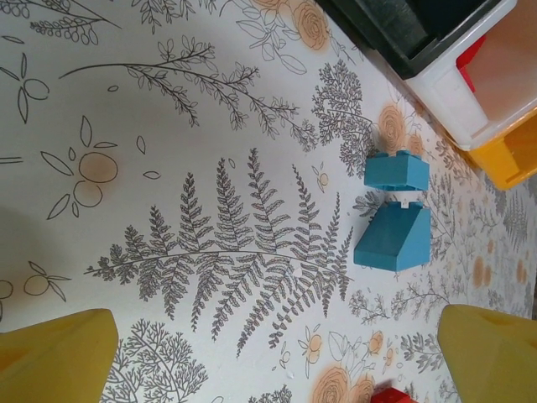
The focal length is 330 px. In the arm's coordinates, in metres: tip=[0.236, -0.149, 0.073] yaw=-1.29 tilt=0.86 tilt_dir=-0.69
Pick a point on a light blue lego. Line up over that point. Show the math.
Light blue lego: pixel (394, 243)
Where the gripper would land: (177, 284)
Gap right in the picture ≈ 0.135 m
Gap up in the picture ≈ 0.006 m
Picture right, in the arm's axes = (cos(yaw), sin(yaw)) = (cos(-1.29), sin(-1.29)) = (0.277, -0.961)
Picture up, in the arm's axes = (-sin(yaw), cos(yaw)) = (0.961, 0.277)
Move = gap right * picture right + gap up * picture up = 0.135 * (0.277, -0.961) + 0.006 * (0.961, 0.277) = (0.043, -0.128) m
New position = tip + move = (0.236, -0.149) + (0.043, -0.128) = (0.279, -0.277) m
Distance to move = sqrt(0.043^2 + (-0.128)^2) = 0.135 m
Lined up to begin with (within 0.02 m)? 0.135 >= 0.02, so no
